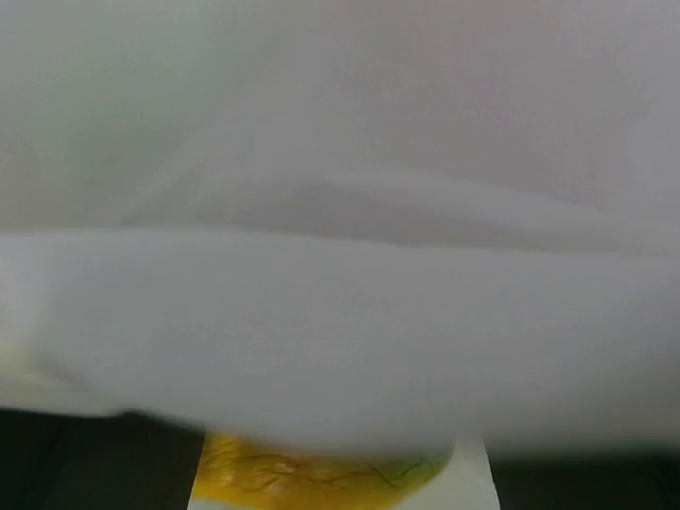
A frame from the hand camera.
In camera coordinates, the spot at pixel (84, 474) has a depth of 3 in.
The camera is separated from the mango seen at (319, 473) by 6 in.
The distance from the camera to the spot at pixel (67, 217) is 7 in.
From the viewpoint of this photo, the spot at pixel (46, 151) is 7 in away.
